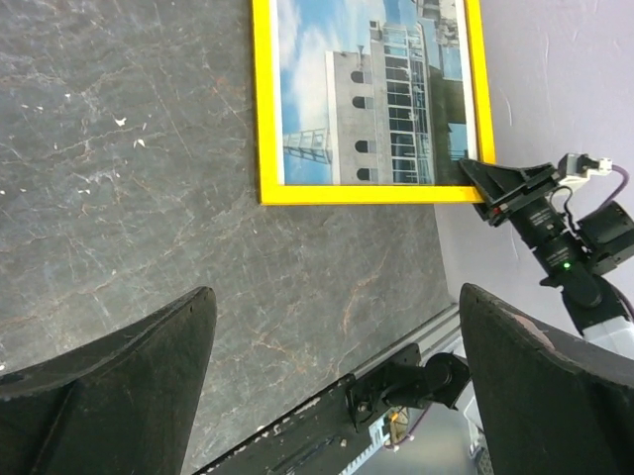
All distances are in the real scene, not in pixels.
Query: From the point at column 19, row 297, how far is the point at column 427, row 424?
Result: About 26.0 in.
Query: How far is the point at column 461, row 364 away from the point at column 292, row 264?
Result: About 10.7 in.
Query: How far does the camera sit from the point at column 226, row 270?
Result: About 18.9 in.
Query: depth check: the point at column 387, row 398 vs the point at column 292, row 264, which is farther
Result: The point at column 387, row 398.
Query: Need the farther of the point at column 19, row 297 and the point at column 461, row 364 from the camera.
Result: The point at column 461, row 364.
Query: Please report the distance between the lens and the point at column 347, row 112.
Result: About 23.7 in.
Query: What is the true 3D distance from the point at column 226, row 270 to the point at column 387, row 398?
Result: About 13.3 in.
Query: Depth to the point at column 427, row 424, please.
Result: About 29.6 in.
